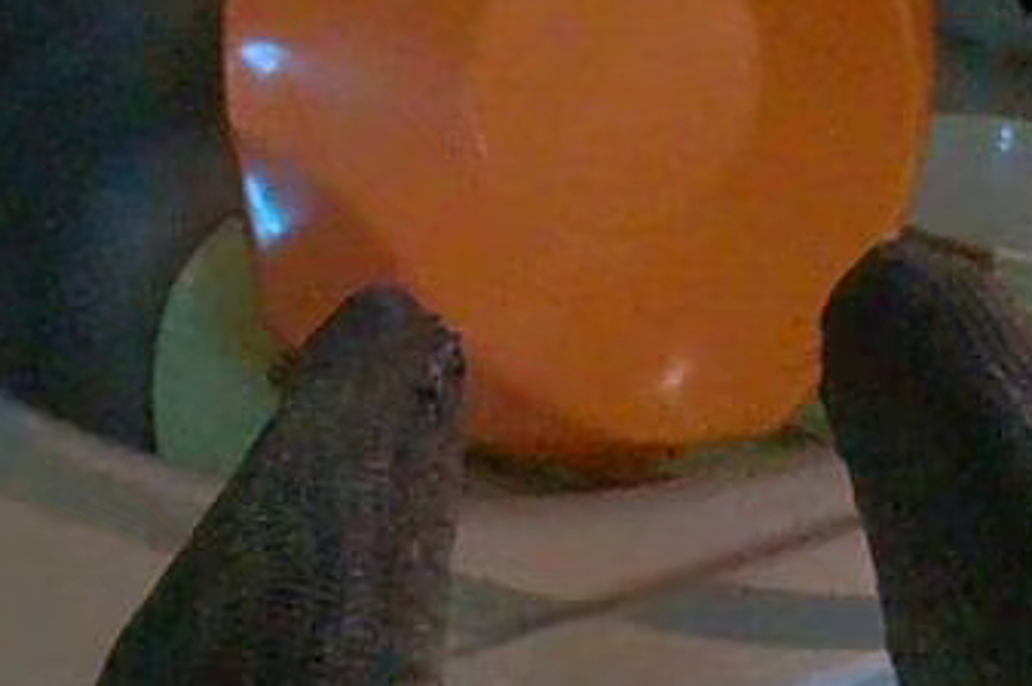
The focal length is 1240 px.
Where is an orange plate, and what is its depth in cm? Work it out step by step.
Location: (580, 50)
Edges: (228, 62), (929, 62)
Size in the image = 929 − 228 = 701 px
Actual size ≈ 17.7 cm
Depth = focal length × actual size / size in the image = 1240 × 17.7 / 701 = 31.3 cm
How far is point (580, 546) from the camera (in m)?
0.150
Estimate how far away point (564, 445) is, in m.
0.298
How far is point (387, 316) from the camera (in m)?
0.094
